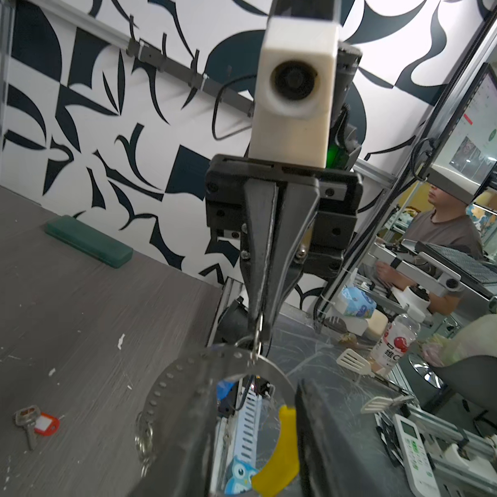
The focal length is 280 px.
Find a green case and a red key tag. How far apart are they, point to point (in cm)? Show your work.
Green case: at (66, 228), depth ≈ 67.2 cm
Red key tag: at (46, 425), depth ≈ 36.5 cm
Gap in the image plane ≈ 31.1 cm
Depth gap = 67.2 - 36.5 = 30.7 cm
Distance = √(gap in the image plane² + depth gap²) = √(31.1² + 30.7²) = 43.7 cm
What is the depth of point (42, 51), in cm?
67.8
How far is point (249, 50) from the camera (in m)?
0.645
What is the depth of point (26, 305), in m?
0.491
